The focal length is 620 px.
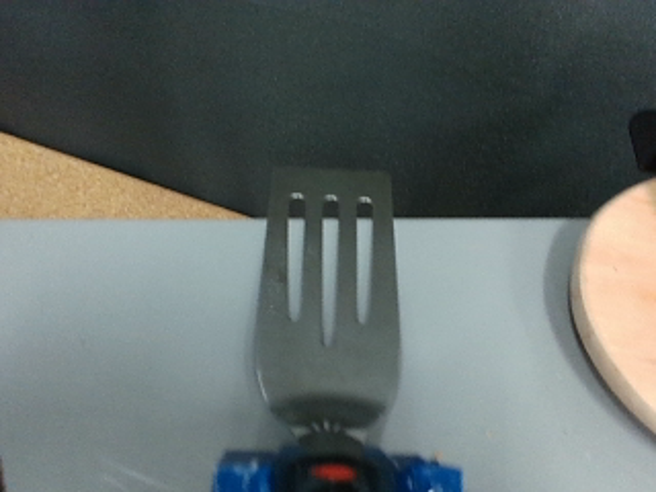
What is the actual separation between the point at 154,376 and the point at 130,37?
0.942 feet

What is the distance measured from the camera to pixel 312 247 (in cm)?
20.1

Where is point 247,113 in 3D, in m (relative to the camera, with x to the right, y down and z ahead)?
(-0.061, -0.088, 0.419)

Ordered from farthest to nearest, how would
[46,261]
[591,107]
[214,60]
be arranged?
[214,60] > [591,107] > [46,261]

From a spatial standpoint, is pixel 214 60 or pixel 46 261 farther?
pixel 214 60

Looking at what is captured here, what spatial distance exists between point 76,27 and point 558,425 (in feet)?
1.210

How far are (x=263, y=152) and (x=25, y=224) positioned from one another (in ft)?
0.848

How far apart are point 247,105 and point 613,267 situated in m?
0.281

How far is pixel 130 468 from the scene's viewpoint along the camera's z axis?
0.527 feet

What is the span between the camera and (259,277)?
0.637 feet

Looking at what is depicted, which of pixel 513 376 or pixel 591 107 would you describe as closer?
pixel 513 376

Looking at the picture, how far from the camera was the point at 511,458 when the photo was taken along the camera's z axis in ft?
0.565

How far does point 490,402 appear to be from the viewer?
0.591ft

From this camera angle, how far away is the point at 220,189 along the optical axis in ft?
1.608

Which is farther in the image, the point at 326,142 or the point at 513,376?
the point at 326,142

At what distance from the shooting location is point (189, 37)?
1.253 ft

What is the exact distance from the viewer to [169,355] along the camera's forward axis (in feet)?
0.583

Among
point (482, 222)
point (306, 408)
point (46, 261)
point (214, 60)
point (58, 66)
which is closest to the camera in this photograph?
point (306, 408)

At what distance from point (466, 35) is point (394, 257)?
0.178 metres

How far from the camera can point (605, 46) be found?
30.7cm

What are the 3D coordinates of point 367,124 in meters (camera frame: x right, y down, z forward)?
(0.018, -0.076, 0.395)

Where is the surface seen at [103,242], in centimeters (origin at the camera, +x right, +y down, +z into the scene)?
(-7.3, -0.1, 19.5)

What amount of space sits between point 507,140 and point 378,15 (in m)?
0.105
